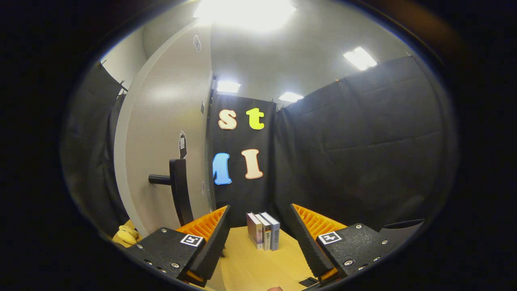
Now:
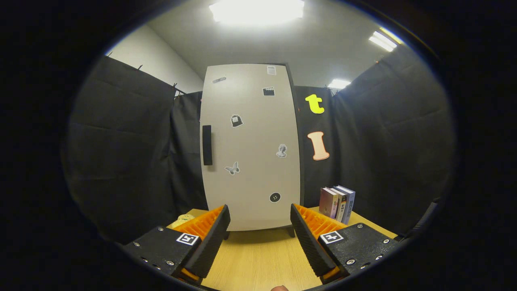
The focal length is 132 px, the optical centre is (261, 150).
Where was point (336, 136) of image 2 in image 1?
[273, 155]
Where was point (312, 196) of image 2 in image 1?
[242, 218]
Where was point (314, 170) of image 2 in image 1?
[245, 189]
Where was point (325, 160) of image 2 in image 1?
[258, 179]
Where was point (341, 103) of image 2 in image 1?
[284, 120]
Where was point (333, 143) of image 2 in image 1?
[268, 162]
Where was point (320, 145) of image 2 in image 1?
[254, 163]
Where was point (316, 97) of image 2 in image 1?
[258, 111]
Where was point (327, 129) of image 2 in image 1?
[264, 147]
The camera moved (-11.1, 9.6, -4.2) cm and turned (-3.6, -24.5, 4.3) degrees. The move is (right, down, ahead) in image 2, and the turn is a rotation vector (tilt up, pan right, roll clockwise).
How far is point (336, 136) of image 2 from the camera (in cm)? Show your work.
Match in image 1: (273, 155)
Lens distortion: too large to triangulate
Depth ≈ 104.5 cm
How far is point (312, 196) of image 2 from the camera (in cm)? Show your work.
Match in image 1: (242, 218)
Lens distortion: too large to triangulate
Depth ≈ 99.4 cm
